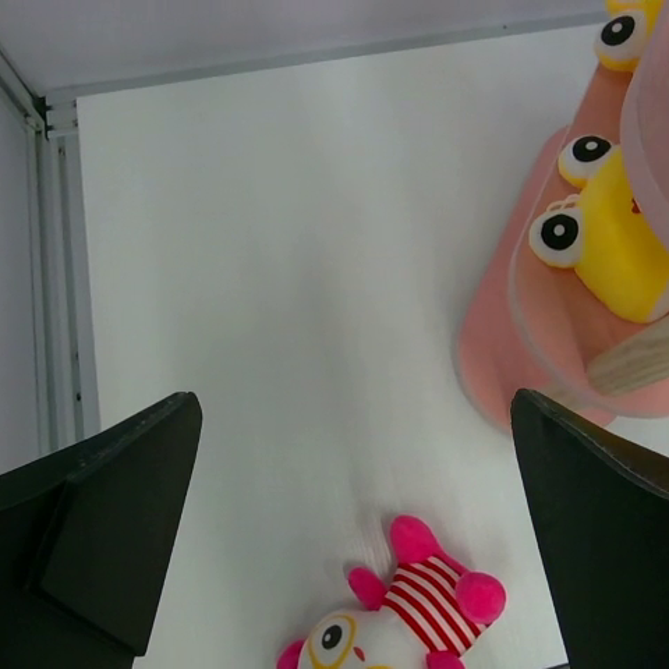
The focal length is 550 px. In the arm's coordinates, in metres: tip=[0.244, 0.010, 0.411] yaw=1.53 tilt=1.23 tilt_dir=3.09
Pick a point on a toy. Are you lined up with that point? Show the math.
Toy: pixel (418, 623)
Going straight down, the gripper lands at: (348, 500)
Error right in the image ≈ 0.054 m
Error up in the image ≈ -0.098 m
Image right, in the arm's axes = (cos(yaw), sin(yaw)) = (cos(1.53), sin(1.53)) = (0.041, 0.999)
Image up, in the arm's axes = (-sin(yaw), cos(yaw)) = (-0.999, 0.041)
Move = error right × image right + error up × image up = 0.054 × (0.041, 0.999) + (-0.098) × (-0.999, 0.041) = (0.100, 0.050) m
Target = tip + move = (0.244, 0.010) + (0.100, 0.050) = (0.344, 0.060) m
Length of the move = √(0.100² + 0.050²) = 0.112 m
Lined up (within 0.02 m)? 0.112 ≥ 0.02, so no
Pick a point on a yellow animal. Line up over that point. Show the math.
Yellow animal: pixel (619, 45)
Going straight down, the gripper lands at: (348, 500)
Error right in the image ≈ 0.198 m
Error up in the image ≈ 0.305 m
Image right, in the arm's axes = (cos(yaw), sin(yaw)) = (cos(1.53), sin(1.53)) = (0.041, 0.999)
Image up, in the arm's axes = (-sin(yaw), cos(yaw)) = (-0.999, 0.041)
Move = error right × image right + error up × image up = 0.198 × (0.041, 0.999) + 0.305 × (-0.999, 0.041) = (-0.297, 0.210) m
Target = tip + move = (0.244, 0.010) + (-0.297, 0.210) = (-0.053, 0.220) m
Length of the move = √((-0.297)² + 0.210²) = 0.364 m
Lined up already (within 0.02 m)? 0.364 ≥ 0.02, so no
